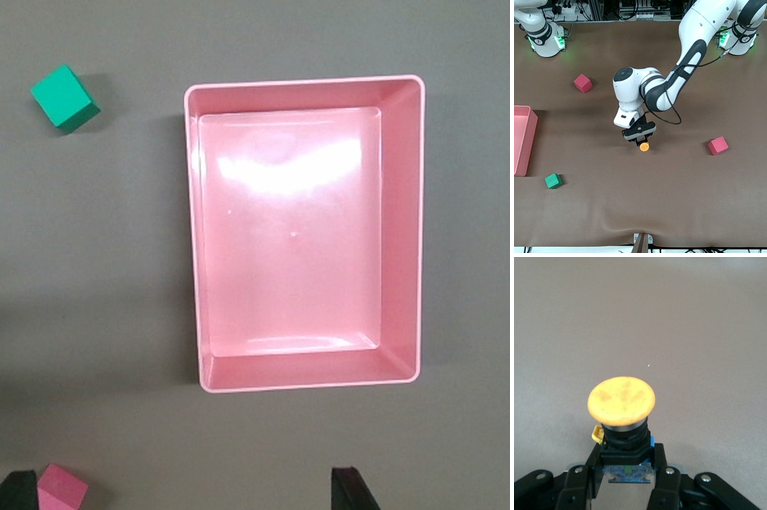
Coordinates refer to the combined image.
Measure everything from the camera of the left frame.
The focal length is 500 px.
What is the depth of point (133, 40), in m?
0.574
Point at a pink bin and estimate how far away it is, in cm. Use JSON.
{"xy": [305, 234], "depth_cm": 62.1}
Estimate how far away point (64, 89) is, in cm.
54.2
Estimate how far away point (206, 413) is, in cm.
66.6
